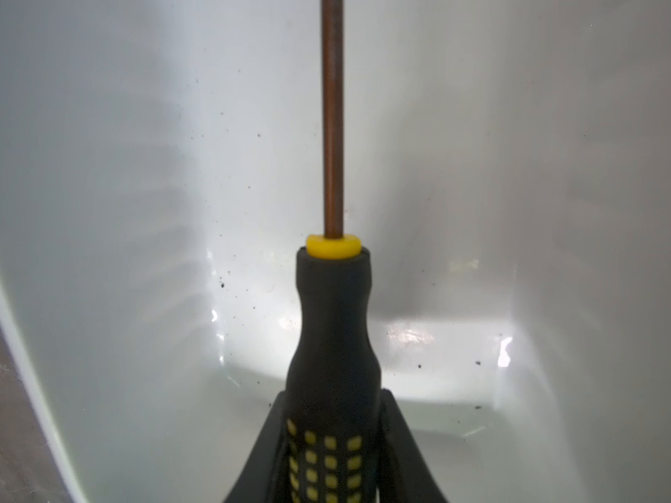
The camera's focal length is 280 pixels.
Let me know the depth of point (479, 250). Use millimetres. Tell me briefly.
About 107 millimetres.
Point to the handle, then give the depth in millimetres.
(331, 348), 71 millimetres
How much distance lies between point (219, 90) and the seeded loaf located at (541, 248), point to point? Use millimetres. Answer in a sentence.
The camera can't see the seeded loaf from here.
